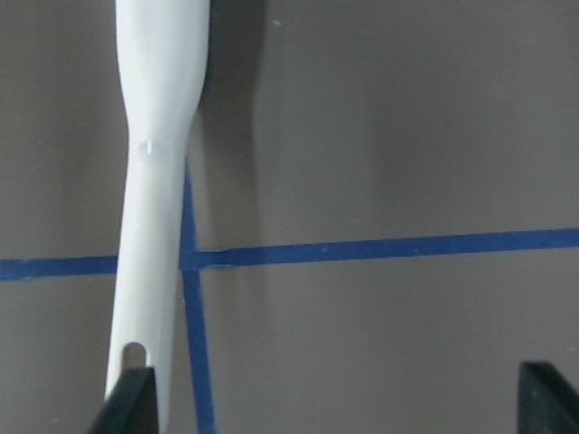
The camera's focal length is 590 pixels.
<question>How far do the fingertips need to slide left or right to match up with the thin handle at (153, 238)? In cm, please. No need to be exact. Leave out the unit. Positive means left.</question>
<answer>7</answer>
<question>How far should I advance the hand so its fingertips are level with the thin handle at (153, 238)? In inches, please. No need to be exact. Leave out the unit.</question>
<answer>4</answer>
